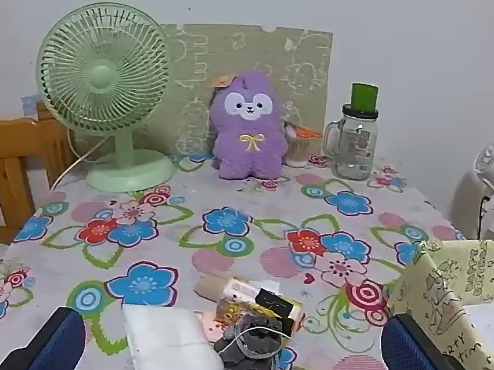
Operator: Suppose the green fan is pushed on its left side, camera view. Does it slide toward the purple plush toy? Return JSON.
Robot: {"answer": "yes"}
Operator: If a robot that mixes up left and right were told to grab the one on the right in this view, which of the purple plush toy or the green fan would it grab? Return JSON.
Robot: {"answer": "the green fan"}
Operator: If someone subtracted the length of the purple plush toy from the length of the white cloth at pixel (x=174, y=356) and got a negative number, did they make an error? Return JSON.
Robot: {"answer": "no"}
